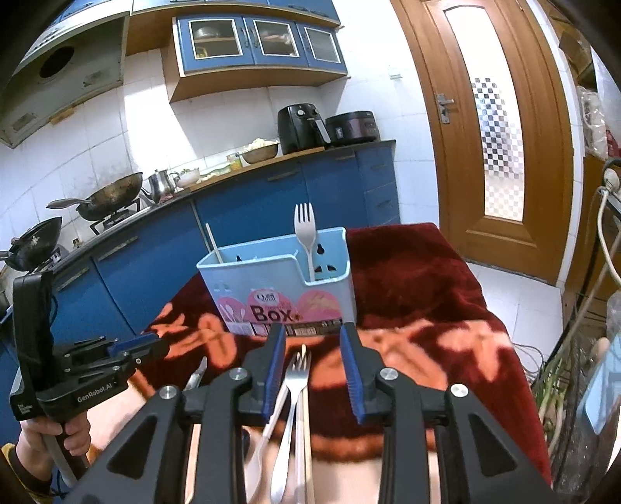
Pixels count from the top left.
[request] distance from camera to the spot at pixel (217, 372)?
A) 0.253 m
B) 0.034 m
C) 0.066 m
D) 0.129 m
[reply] A
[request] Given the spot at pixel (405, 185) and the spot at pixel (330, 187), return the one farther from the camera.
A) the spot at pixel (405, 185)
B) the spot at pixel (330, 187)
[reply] A
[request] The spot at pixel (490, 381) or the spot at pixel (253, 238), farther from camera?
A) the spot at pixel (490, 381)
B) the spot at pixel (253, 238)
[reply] B
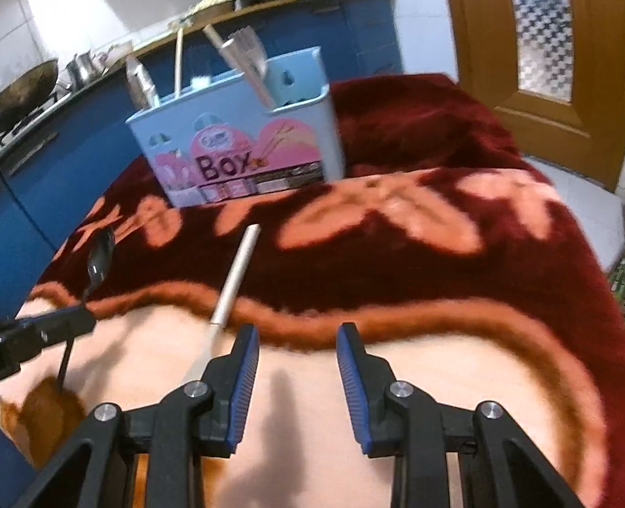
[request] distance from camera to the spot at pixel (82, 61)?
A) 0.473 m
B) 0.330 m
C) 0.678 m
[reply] C
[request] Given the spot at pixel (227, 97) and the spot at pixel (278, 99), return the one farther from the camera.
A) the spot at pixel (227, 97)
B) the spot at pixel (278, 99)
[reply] B
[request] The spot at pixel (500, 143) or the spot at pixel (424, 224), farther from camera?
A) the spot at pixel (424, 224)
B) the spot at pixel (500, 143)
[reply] B
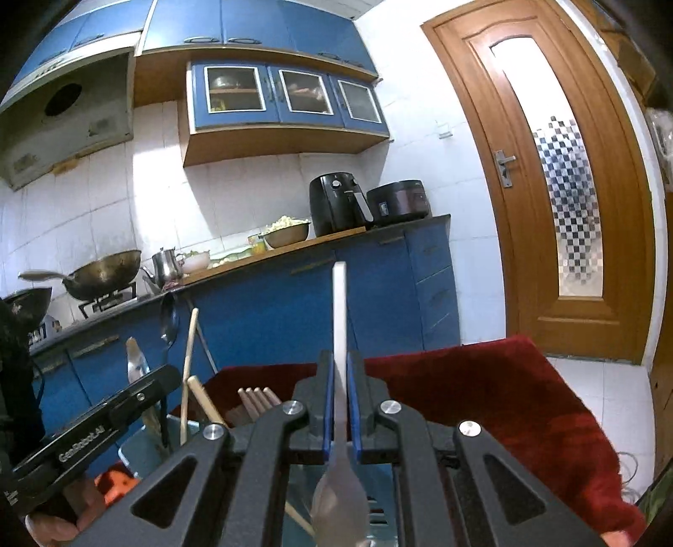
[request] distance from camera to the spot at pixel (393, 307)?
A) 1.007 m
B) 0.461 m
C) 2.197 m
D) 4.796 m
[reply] A
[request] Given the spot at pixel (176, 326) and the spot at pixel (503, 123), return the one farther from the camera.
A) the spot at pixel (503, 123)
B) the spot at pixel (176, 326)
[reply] A
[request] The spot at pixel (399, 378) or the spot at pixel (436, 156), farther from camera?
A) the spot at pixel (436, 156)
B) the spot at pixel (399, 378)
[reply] A
